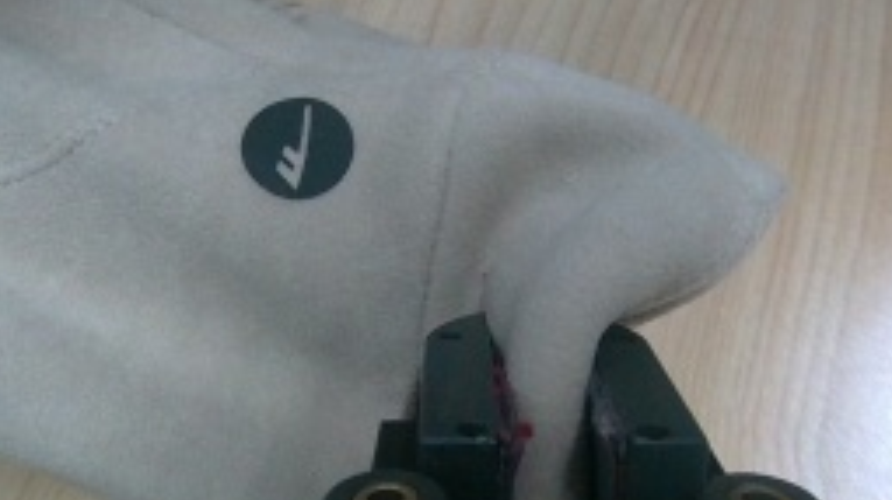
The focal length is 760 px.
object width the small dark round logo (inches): 0.7
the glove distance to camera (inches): 4.7
